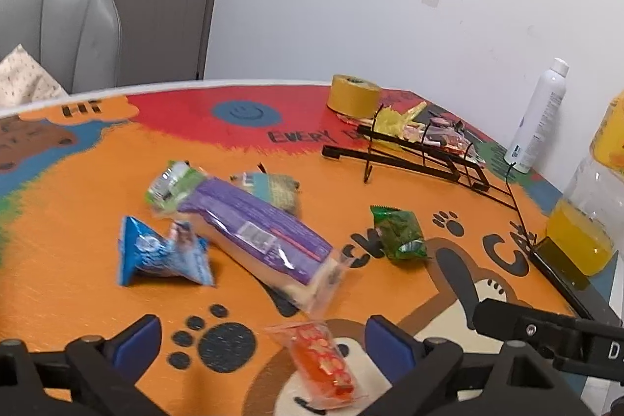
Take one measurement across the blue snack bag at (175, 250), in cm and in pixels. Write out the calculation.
True size ≈ 5.7 cm
Edges: (119, 251), (207, 250)
Size in pixels = sqrt((207 - 119)^2 + (251 - 250)^2) = 88 px
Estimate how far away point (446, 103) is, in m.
0.789
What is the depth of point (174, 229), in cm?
22.9
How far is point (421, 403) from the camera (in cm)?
6.6
